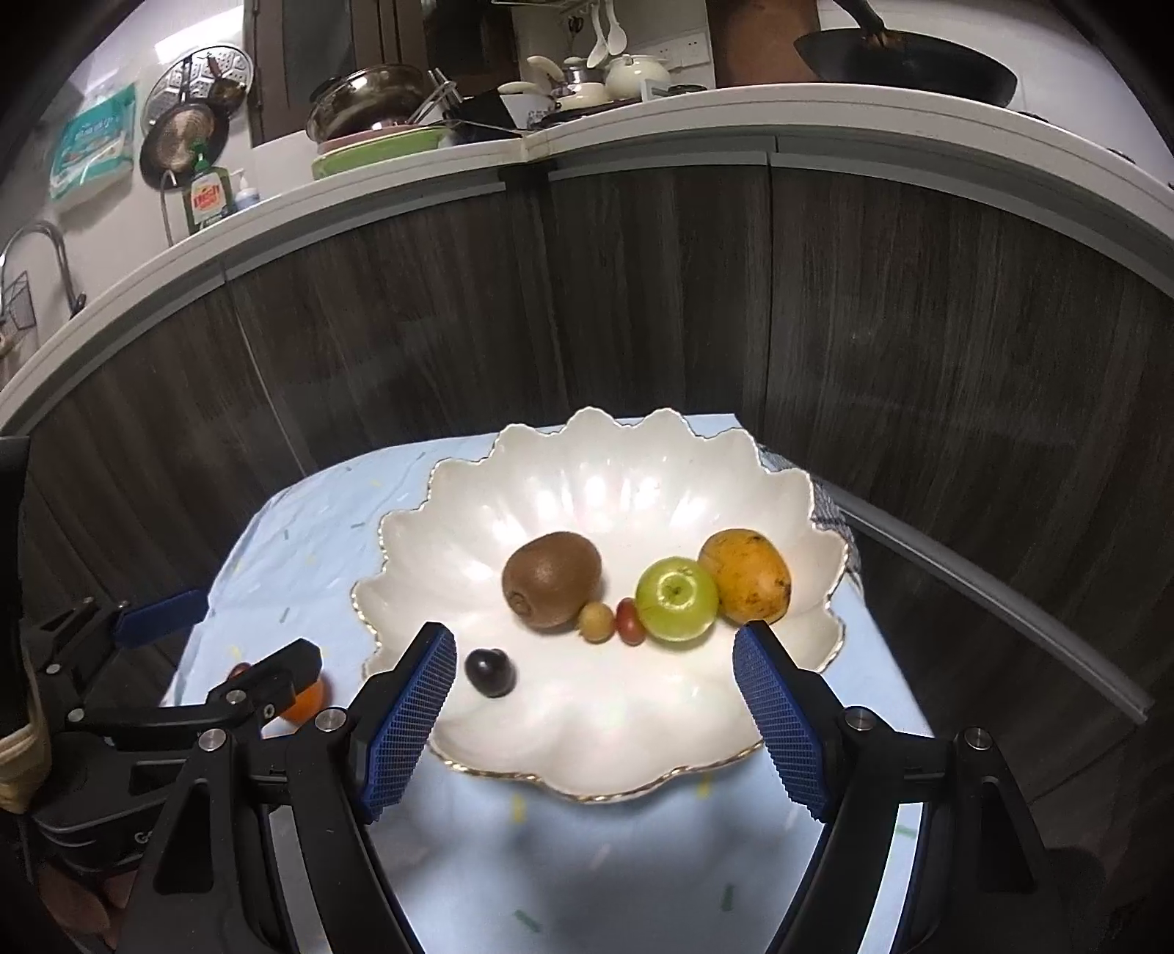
Q1. Would 'it's to the right of the mango' be a correct hint for locating the kiwi in this photo?
A1. no

Q2. From the camera's spot, on which side of the mango should I tell someone to look for the kiwi, left or right?
A2. left

